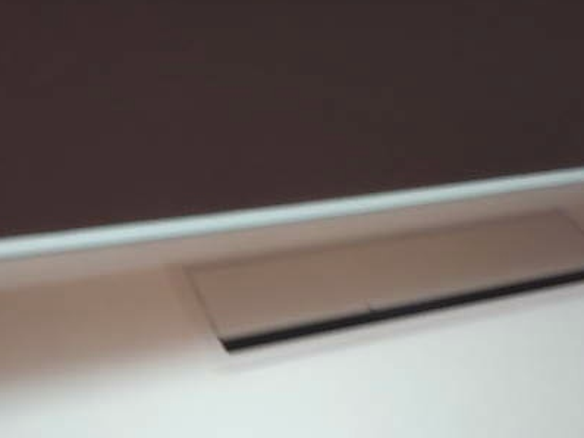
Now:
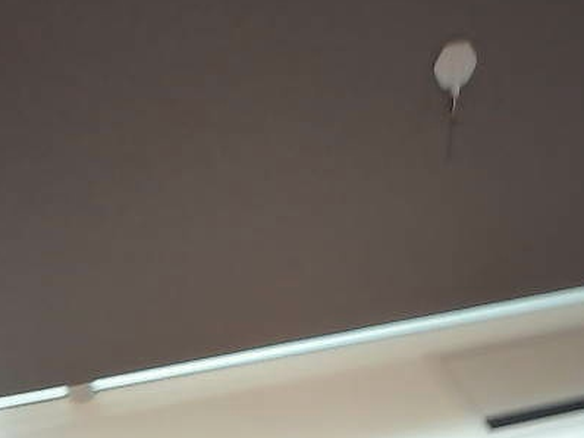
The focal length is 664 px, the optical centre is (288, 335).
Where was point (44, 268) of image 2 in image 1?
out of view
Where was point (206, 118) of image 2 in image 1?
out of view
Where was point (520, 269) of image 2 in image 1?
[282, 167]
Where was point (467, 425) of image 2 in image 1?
[203, 347]
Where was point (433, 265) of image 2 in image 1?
[171, 151]
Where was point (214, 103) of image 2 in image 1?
out of view
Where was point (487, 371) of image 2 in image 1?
[238, 286]
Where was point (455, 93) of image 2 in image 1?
out of view
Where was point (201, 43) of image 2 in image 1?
out of view
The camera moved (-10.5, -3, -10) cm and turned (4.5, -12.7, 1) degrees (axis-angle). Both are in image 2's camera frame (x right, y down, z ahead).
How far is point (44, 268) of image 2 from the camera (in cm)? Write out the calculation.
Same point in image 1: out of view, so can't triangulate
Estimated depth ~ 48.8 cm
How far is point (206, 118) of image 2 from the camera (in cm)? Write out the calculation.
Same point in image 1: out of view, so can't triangulate
Estimated depth ~ 44.8 cm
